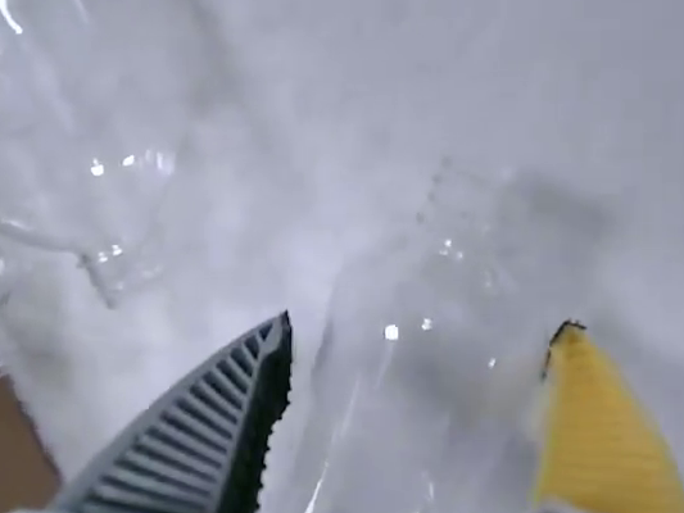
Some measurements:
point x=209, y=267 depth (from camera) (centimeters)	14.7
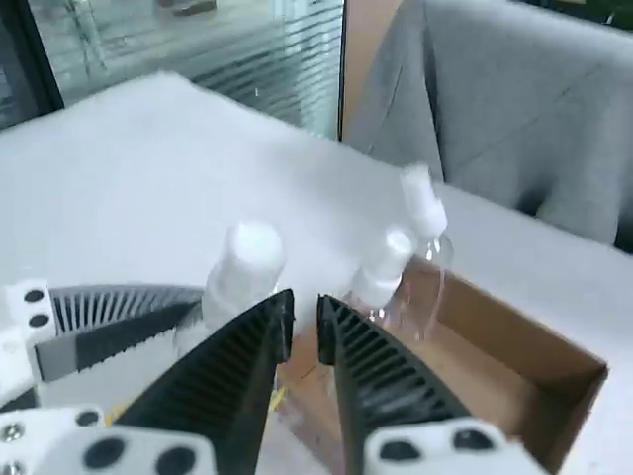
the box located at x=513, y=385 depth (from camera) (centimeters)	32.4
